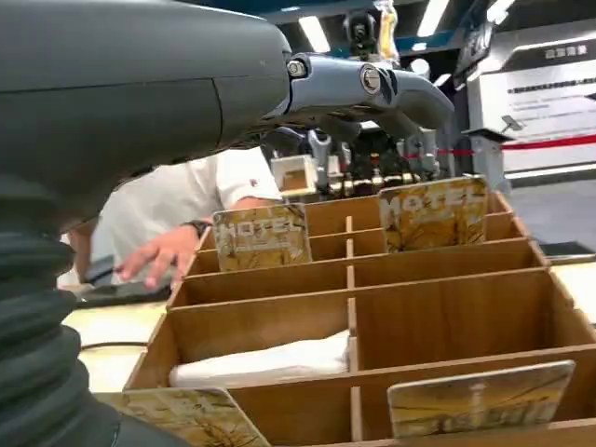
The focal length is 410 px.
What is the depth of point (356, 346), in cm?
17.5
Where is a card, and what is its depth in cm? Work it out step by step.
Pixel: (261, 235)
Edges: (215, 242), (307, 232)
Size in the image = √((307 - 215)² + (242 - 232)²) = 93 px
Physical size ≈ 5.2 cm
Distance from the camera = focal length · physical size / size in the image = 410 · 5.2 / 93 = 22.9 cm
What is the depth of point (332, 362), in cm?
17.5
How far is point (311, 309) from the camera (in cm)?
20.1
